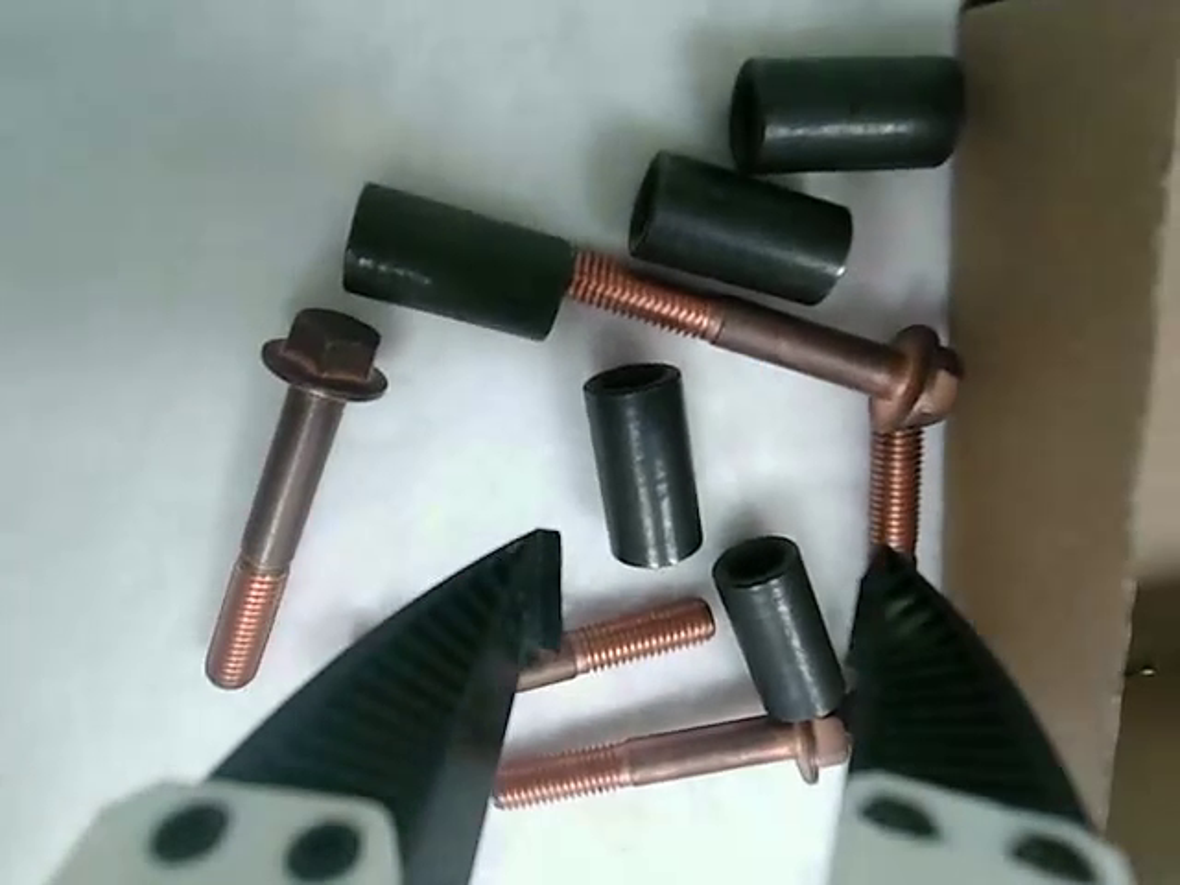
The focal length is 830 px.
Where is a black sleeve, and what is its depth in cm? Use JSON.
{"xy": [784, 629], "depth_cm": 16.1}
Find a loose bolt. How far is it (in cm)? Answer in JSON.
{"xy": [297, 487], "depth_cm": 14.3}
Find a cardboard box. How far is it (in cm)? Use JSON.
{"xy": [1051, 369], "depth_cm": 13.9}
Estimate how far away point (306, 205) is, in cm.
13.9
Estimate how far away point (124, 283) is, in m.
0.139
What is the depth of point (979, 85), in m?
0.145
